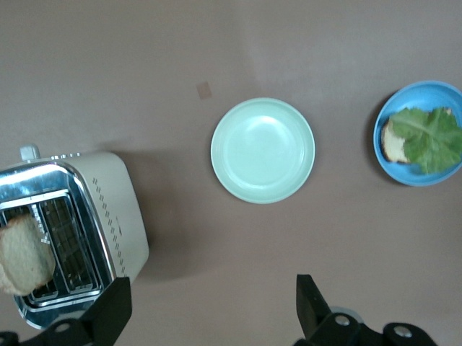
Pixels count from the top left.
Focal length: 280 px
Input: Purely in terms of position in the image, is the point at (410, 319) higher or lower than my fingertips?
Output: lower
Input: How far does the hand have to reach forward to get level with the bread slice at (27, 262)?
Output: about 0.210 metres
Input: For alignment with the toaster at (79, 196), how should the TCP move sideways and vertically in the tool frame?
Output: left: 0.201 metres, up: 0.015 metres
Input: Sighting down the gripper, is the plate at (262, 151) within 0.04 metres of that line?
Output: no
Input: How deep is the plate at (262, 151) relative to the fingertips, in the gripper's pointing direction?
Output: about 0.394 metres
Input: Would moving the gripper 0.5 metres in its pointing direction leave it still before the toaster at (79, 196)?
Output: no
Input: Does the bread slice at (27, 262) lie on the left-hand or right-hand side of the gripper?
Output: left
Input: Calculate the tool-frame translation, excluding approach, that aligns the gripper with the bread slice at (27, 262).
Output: left: 0.272 metres, down: 0.076 metres
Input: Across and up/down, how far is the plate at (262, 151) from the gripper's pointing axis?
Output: right: 0.067 metres, up: 0.077 metres
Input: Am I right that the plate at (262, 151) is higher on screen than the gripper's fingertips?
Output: yes
